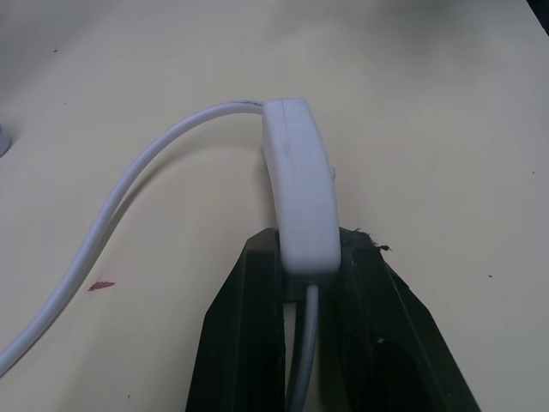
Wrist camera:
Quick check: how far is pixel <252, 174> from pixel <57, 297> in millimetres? 73mm
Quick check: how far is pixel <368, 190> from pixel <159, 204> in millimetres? 73mm
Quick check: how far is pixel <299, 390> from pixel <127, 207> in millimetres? 83mm
